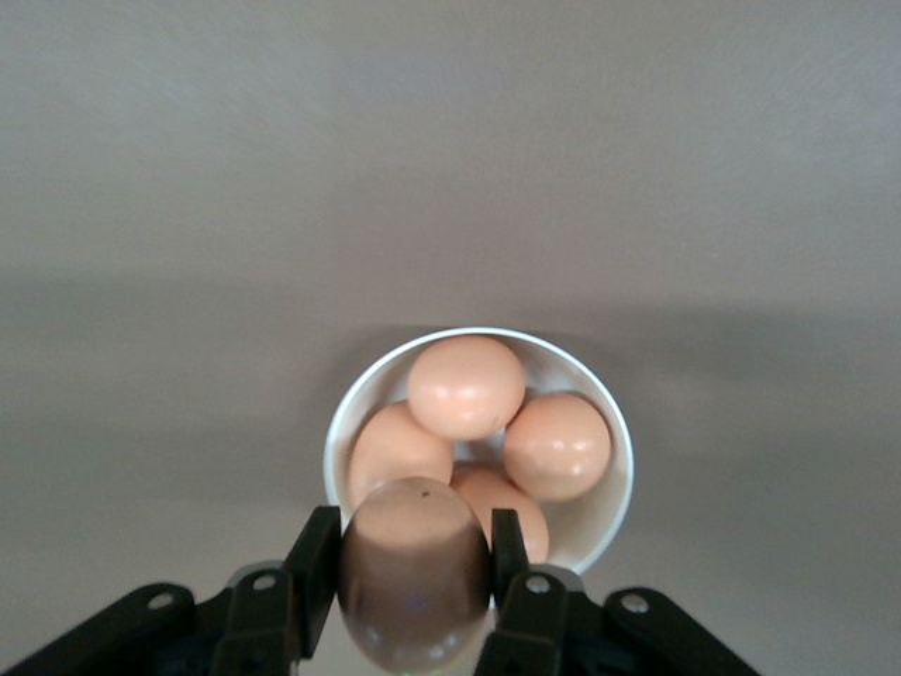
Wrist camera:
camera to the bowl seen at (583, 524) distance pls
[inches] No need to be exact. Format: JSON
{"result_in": 9}
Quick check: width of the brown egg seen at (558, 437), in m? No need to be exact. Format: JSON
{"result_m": 0.04}
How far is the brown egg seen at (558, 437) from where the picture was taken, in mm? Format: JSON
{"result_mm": 206}
